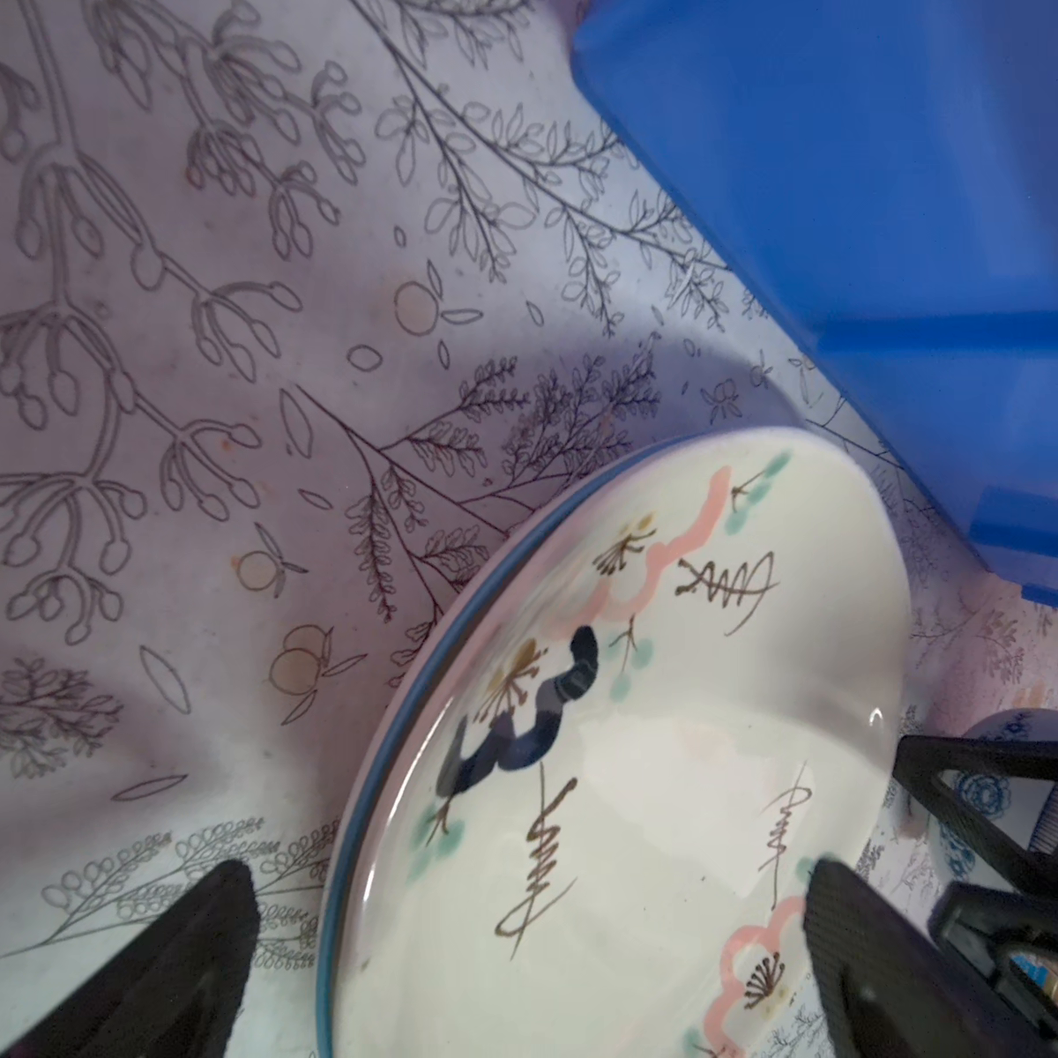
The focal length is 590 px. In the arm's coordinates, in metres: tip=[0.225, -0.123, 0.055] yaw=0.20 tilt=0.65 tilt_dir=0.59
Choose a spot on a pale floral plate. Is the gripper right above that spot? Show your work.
Pale floral plate: at (638, 733)
Spot straight below the gripper: (451, 809)
Gap right in the picture ≈ 0.061 m
Gap up in the picture ≈ -0.009 m (measured parallel to the ground, though from here the point appears above the landing spot)
Picture right, in the arm's axes = (cos(yaw), sin(yaw)) = (cos(0.20), sin(0.20)) = (0.980, 0.199)
Picture up, in the arm's axes = (-sin(yaw), cos(yaw)) = (-0.199, 0.980)
Move = gap right × picture right + gap up × picture up = 0.061 × (0.980, 0.199) + (-0.009) × (-0.199, 0.980) = (0.062, 0.003) m
Target = tip + move = (0.225, -0.123) + (0.062, 0.003) = (0.287, -0.120) m
Length of the move = √(0.062² + 0.003²) = 0.062 m
Lined up (within 0.02 m)? 0.062 ≥ 0.02, so no
